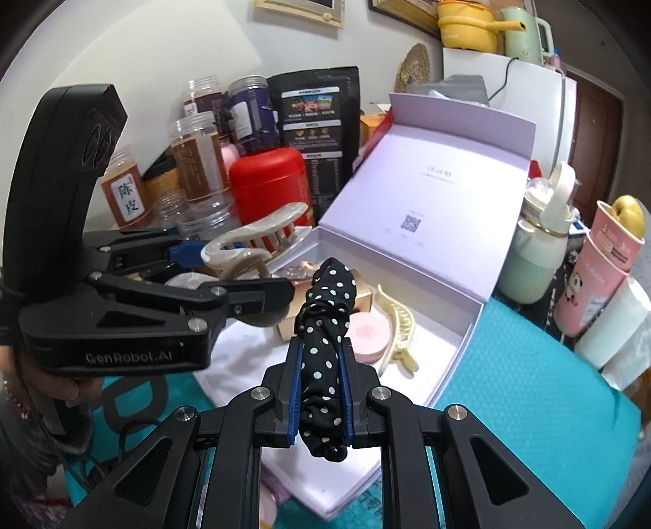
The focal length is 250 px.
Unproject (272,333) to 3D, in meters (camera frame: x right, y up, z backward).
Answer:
(-0.052, -0.061, -0.264)

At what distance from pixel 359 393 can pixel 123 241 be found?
16.4cm

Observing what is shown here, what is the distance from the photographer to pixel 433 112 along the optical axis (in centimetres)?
27.6

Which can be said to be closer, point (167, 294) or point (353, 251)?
point (167, 294)

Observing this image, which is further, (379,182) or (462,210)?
(379,182)

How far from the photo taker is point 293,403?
0.07m

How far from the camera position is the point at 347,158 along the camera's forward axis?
342 millimetres

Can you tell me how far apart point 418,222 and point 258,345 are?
219 mm

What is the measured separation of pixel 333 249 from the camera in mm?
320

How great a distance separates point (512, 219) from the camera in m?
0.21

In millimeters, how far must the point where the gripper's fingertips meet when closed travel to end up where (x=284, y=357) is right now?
127

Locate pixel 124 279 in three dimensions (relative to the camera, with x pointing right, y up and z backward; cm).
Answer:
(-8.5, -0.1, -8.4)

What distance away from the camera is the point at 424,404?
0.603 ft

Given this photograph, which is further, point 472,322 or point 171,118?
point 171,118

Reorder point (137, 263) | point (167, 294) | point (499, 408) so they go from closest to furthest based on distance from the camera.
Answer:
1. point (167, 294)
2. point (137, 263)
3. point (499, 408)

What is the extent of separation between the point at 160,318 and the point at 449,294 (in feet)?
0.77

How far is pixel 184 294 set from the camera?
92 millimetres

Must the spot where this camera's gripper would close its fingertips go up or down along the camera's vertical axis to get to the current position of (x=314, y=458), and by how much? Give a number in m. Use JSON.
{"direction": "down", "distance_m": 0.111}

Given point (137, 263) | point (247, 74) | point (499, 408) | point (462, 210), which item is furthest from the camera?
point (247, 74)

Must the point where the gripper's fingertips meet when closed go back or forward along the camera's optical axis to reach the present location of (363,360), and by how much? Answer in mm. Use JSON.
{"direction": "forward", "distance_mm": 90}

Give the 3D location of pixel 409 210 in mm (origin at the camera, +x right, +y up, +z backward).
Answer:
(101, 77, -268)

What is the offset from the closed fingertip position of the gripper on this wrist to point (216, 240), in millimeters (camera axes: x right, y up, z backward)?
(-70, 61, -25)

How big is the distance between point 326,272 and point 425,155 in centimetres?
26.3

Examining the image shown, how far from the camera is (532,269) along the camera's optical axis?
8.74 inches

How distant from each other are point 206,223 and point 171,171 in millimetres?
145

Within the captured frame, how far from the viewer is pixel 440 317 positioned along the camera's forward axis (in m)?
0.25

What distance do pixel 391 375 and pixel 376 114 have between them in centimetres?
58.4
